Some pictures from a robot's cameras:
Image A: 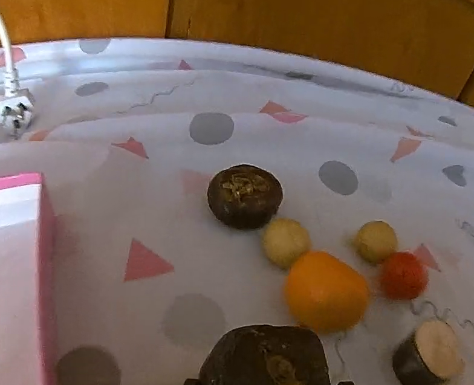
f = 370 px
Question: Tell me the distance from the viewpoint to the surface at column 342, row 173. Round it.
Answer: 27 cm

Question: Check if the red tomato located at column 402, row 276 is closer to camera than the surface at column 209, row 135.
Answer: yes

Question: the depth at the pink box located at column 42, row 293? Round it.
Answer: 13 cm

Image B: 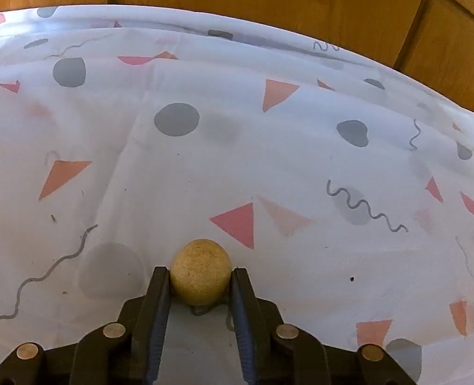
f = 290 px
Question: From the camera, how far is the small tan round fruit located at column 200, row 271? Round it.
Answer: 11 cm

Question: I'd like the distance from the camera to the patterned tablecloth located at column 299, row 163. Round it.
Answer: 19 cm

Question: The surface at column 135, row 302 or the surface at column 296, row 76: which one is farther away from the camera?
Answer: the surface at column 296, row 76

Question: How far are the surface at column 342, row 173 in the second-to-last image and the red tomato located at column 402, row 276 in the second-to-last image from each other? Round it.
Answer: 11 cm

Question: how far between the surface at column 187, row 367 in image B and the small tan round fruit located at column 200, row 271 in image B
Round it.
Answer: 4 cm

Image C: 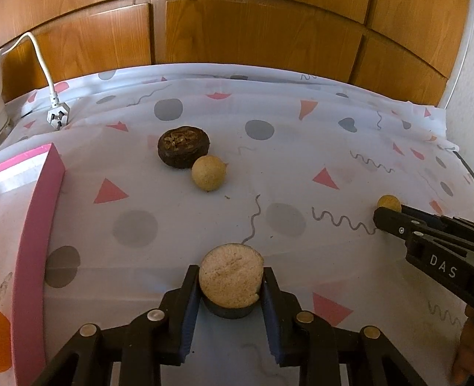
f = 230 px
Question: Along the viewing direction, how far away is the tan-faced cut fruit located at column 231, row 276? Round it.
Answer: 10 cm

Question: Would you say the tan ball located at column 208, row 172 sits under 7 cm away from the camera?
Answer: no

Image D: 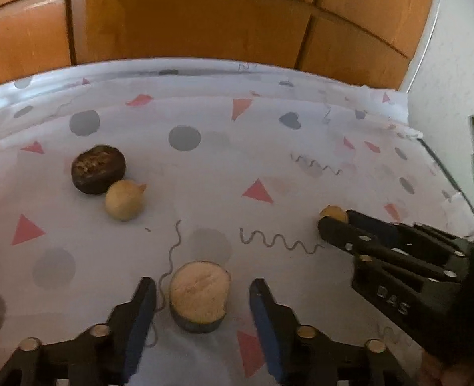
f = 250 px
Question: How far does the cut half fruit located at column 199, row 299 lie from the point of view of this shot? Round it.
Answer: 11 cm

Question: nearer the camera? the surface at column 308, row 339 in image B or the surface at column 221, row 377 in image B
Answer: the surface at column 308, row 339 in image B

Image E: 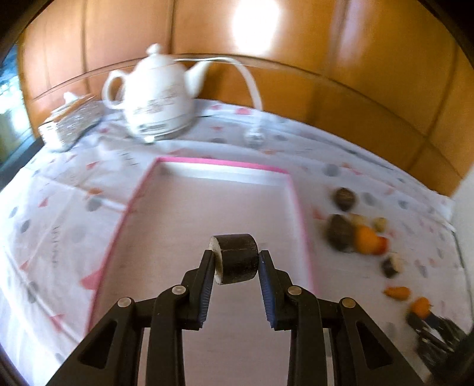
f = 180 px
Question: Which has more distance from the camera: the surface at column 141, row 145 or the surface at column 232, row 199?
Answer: the surface at column 141, row 145

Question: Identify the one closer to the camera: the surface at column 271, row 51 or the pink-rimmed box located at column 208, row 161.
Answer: the pink-rimmed box located at column 208, row 161

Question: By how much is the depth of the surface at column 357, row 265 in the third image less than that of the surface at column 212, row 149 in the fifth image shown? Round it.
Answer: 15 cm

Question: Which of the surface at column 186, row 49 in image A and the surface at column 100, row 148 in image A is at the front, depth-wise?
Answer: the surface at column 100, row 148 in image A

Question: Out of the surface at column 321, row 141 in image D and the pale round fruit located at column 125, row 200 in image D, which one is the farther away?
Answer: the surface at column 321, row 141 in image D

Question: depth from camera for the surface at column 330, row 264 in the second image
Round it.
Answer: 14 cm

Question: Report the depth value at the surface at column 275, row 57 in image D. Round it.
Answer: 39 cm

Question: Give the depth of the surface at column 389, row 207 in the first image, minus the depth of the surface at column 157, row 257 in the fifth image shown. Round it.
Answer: 9 cm

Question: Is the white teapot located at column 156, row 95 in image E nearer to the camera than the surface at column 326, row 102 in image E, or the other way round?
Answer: the white teapot located at column 156, row 95 in image E

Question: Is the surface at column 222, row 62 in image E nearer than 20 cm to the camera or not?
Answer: no

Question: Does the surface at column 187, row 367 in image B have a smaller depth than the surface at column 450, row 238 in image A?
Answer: yes

